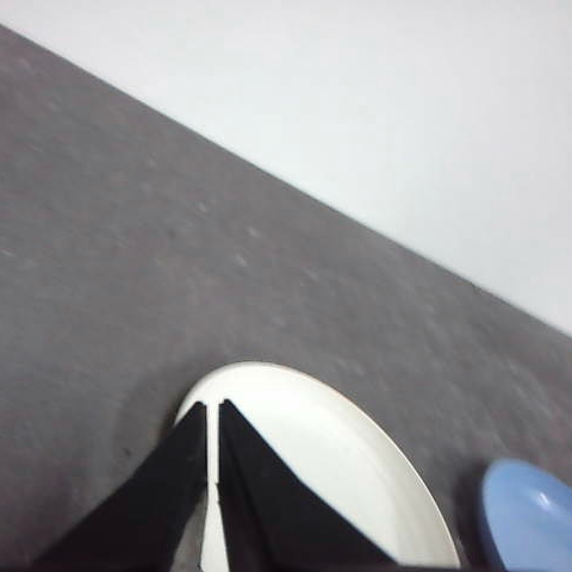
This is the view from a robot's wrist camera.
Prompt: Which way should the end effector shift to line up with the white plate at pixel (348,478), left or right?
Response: Right, as far as I can tell.

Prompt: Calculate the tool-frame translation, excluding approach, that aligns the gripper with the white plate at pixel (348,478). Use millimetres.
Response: Go 92mm right and 186mm down.

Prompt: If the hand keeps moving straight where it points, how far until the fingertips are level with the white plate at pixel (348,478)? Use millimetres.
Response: Looks like 201mm.

